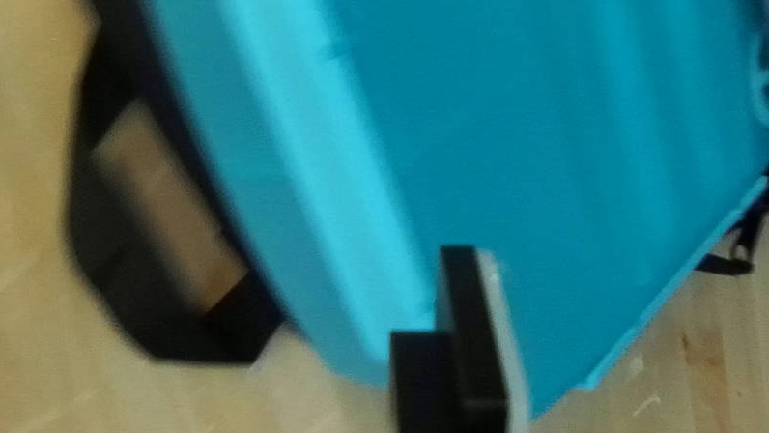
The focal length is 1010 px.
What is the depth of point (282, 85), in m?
0.236
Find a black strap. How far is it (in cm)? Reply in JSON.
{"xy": [160, 325], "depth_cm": 35.0}
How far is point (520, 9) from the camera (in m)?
0.273
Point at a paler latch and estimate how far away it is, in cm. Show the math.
Pixel: (306, 101)
Edges: (289, 177), (379, 142)
Size in pixels = √((379 − 289)² + (177 − 142)²) = 97 px
Physical size ≈ 2.4 cm
Distance from the camera = focal length × physical size ÷ size in pixels = 1010 × 2.4 ÷ 97 = 25.0 cm
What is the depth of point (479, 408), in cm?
10.9
